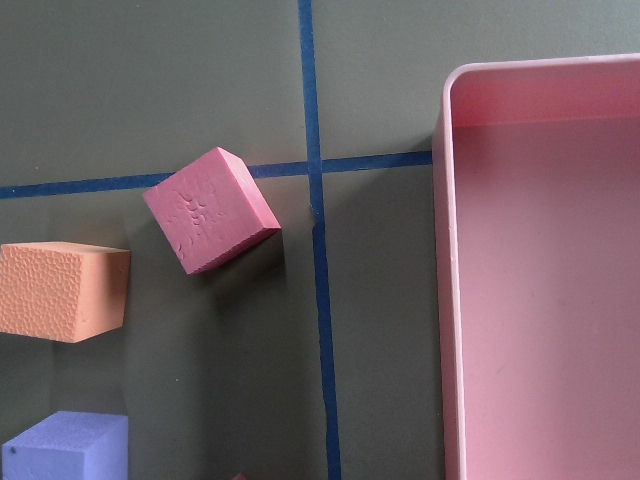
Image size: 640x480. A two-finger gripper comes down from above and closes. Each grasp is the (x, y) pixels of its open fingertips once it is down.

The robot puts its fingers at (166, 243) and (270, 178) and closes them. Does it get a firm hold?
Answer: Yes

